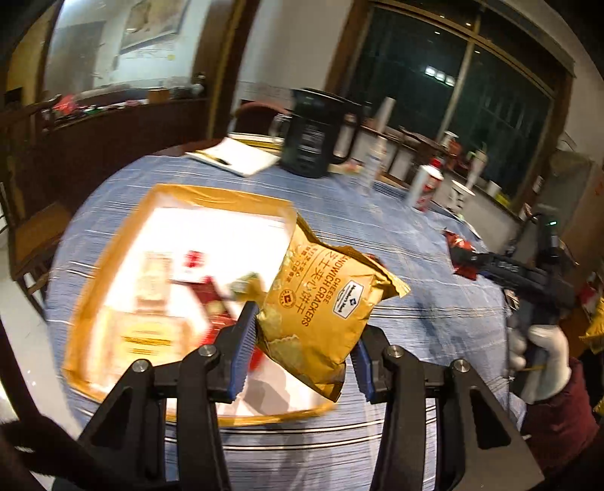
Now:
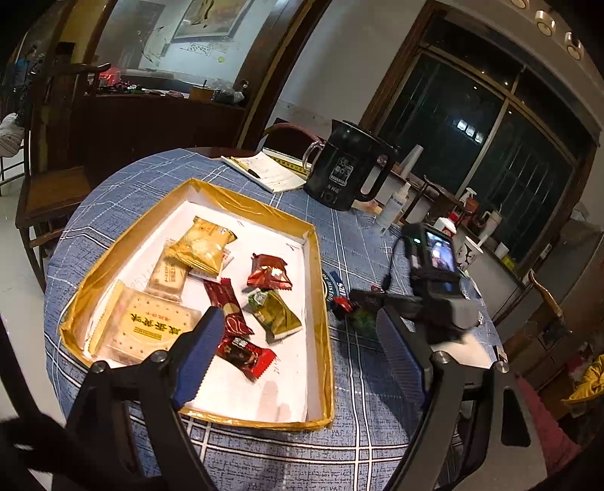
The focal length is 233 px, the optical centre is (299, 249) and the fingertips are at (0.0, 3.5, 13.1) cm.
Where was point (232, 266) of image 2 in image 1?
[213, 262]
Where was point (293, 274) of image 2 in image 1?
[278, 254]
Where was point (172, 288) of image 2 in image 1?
[157, 300]
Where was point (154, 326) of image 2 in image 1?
[146, 343]
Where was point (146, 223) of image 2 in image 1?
[123, 242]
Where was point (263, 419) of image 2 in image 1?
[270, 412]
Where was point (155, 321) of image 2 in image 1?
[146, 338]
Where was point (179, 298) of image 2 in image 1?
[166, 308]
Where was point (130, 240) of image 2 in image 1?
[111, 262]
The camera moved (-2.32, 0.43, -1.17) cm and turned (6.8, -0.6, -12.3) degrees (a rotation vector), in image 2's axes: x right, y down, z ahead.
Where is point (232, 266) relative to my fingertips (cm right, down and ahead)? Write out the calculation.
In image 1: (213, 262)
Lens distortion: too large to triangulate
Depth by eye ≈ 29.1 cm
Right of the camera ≈ -8.6 cm
Down from the camera ≈ 2.3 cm
Offset = (right, down, depth) - fingertips = (-8.6, 2.3, 29.1) - (0.0, 3.5, 13.1) = (-8.6, -1.2, 16.0) cm
Is that point where the fingertips would close? no
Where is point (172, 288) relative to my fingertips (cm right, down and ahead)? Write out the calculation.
In image 1: (157, 300)
Lens distortion: too large to triangulate
Depth by eye ≈ 20.8 cm
Right of the camera ≈ -12.9 cm
Down from the camera ≈ 4.0 cm
Offset = (right, down, depth) - fingertips = (-12.9, 4.0, 20.8) - (0.0, 3.5, 13.1) = (-12.9, 0.5, 7.7) cm
Is that point where the fingertips would close? no
